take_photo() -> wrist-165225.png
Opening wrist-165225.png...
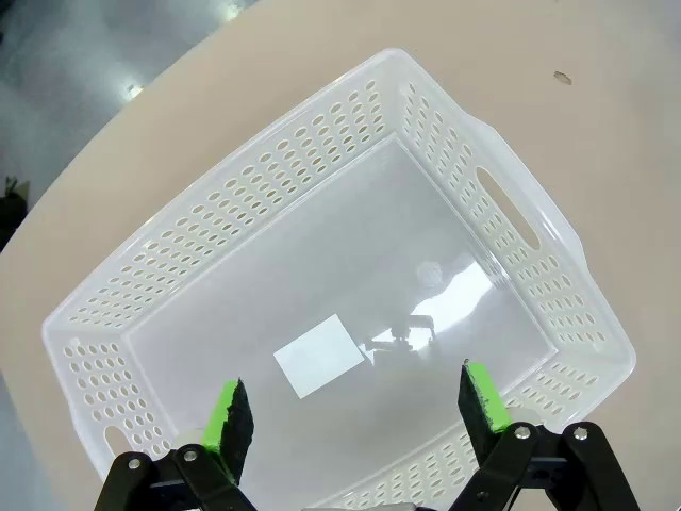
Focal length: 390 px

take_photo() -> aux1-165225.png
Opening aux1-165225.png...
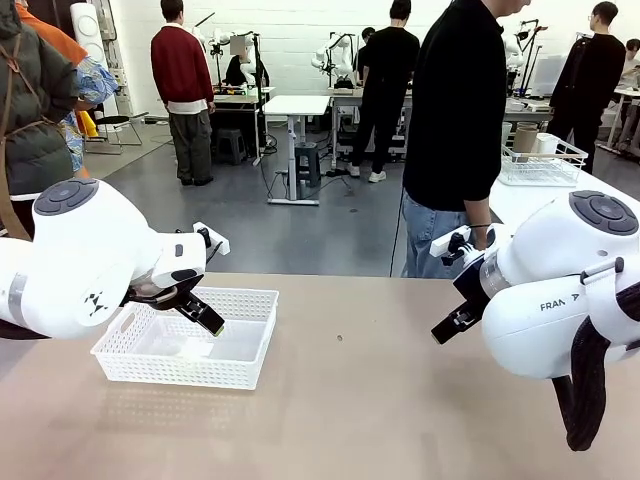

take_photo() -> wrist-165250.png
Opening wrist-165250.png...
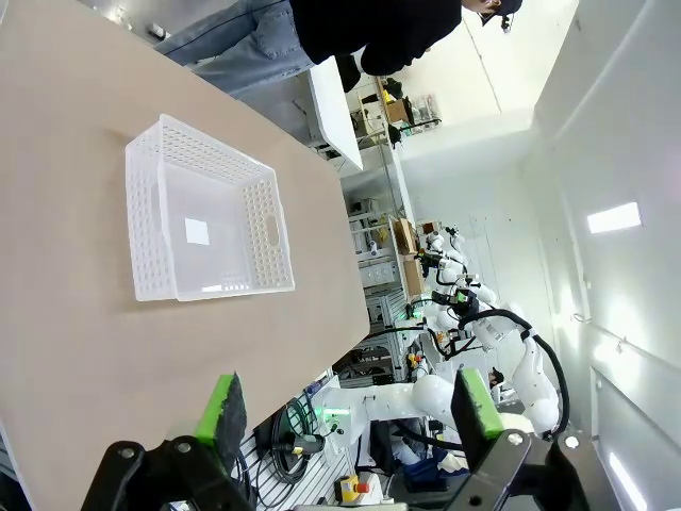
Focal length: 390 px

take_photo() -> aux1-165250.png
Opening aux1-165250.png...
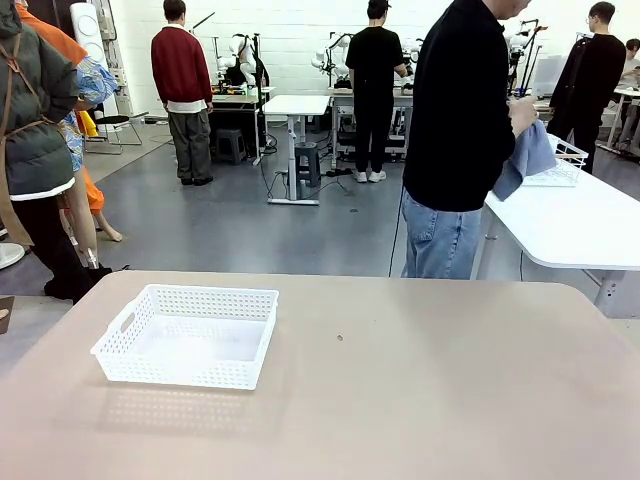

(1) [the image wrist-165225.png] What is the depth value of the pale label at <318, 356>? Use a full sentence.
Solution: In camera coordinates, the pale label at <318, 356> has a depth of 24 centimetres.
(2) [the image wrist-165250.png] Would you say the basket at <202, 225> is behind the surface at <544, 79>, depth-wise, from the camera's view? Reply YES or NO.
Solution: NO.
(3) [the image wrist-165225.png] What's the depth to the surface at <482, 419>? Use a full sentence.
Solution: Relative to the camera, the surface at <482, 419> sits at a depth of 10 centimetres.
